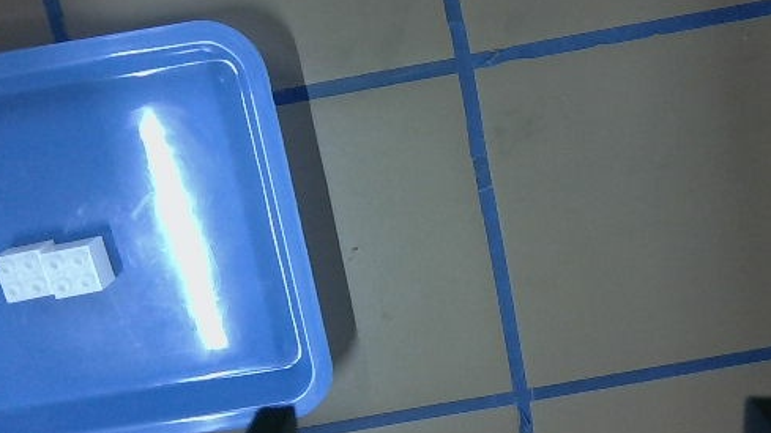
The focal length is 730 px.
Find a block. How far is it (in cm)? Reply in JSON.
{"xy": [19, 265], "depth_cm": 47.0}
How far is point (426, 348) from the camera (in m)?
0.511
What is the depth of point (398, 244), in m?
0.494
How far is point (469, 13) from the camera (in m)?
0.460
